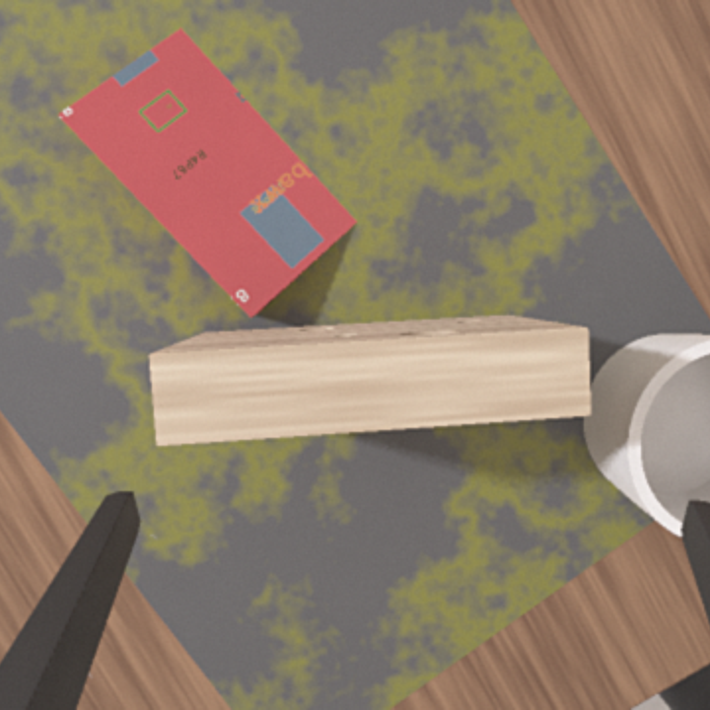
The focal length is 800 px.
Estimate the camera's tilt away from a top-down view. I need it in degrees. 5
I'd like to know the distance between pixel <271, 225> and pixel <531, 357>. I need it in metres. 0.142
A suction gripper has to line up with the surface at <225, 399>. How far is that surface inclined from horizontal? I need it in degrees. 0
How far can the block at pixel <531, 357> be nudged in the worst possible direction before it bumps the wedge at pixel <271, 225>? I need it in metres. 0.006
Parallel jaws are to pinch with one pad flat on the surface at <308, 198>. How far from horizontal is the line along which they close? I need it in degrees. 71
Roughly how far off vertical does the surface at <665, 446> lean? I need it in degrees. 90
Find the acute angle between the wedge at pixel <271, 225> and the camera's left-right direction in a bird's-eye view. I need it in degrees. 47
